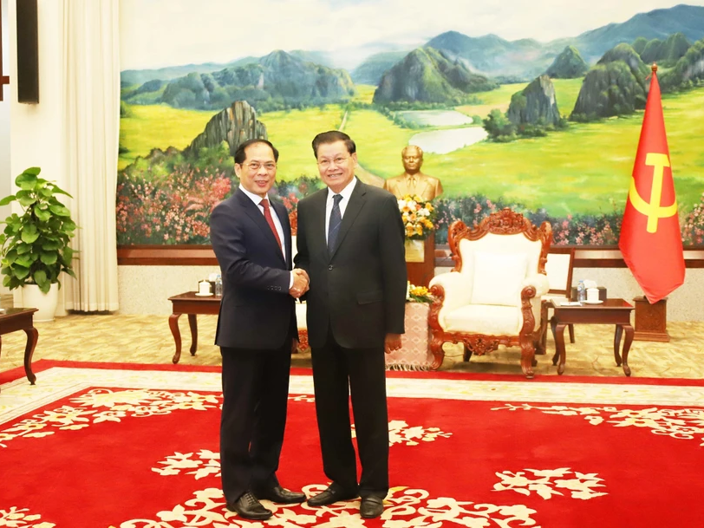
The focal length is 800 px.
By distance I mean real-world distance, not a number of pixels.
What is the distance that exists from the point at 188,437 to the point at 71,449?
565mm

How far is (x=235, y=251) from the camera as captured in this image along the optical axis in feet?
9.53

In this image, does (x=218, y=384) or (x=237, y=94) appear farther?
(x=237, y=94)

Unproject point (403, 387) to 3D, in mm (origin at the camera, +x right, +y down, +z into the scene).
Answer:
(341, 815, 5308)

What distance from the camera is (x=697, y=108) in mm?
8421

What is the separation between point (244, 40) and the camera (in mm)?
9290

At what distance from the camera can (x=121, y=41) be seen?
940cm

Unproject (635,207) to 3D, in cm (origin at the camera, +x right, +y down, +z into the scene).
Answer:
(265, -53, 756)

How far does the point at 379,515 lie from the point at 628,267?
571 centimetres

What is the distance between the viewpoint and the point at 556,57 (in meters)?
8.75

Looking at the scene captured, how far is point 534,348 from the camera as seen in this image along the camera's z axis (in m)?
6.01

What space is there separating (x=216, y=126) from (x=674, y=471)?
6.97 metres

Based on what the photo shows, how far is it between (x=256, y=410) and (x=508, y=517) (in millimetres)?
1021

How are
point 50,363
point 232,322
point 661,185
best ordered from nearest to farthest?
point 232,322 → point 50,363 → point 661,185

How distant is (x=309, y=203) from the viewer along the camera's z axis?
10.1 feet

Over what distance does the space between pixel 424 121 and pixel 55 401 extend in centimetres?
545

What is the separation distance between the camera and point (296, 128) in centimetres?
919

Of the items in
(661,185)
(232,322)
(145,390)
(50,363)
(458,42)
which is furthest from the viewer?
(458,42)

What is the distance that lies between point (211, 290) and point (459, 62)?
13.6 feet

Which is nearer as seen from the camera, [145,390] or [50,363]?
[145,390]

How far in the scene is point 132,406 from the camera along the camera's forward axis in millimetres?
4732

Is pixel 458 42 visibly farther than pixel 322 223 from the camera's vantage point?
Yes

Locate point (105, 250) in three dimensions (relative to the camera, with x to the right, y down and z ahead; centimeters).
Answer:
(-284, -16, 914)
